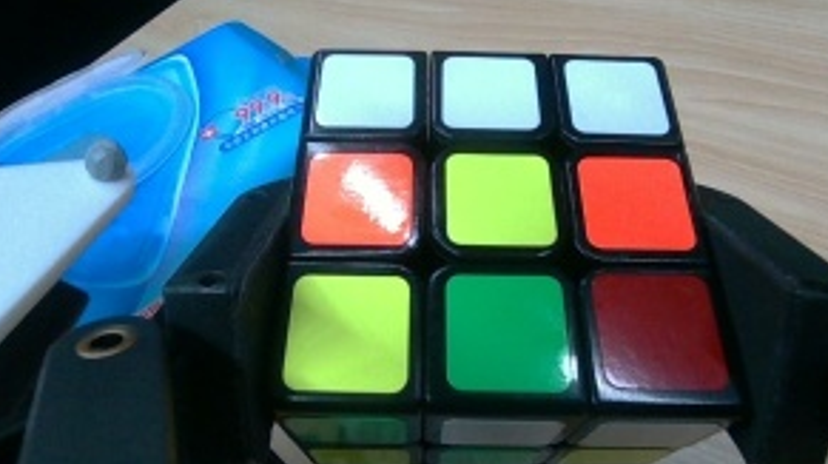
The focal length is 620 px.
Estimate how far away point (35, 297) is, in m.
0.083
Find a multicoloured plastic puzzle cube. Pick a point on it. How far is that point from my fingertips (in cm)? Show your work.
Where the fingertips would meet: pixel (469, 232), depth ≈ 11.2 cm
Multicoloured plastic puzzle cube: pixel (502, 345), depth ≈ 7.9 cm
Ahead = object depth - fingertip depth = 7.9 - 11.2 = -3.3 cm
Right of the fingertips ≈ 0.2 cm
Down from the fingertips ≈ 1.3 cm
Distance = sqrt(ahead^2 + right^2 + down^2) = sqrt((-3.3)^2 + 0.2^2 + 1.3^2) = 3.6 cm
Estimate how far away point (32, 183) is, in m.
0.098
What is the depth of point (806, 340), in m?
0.067
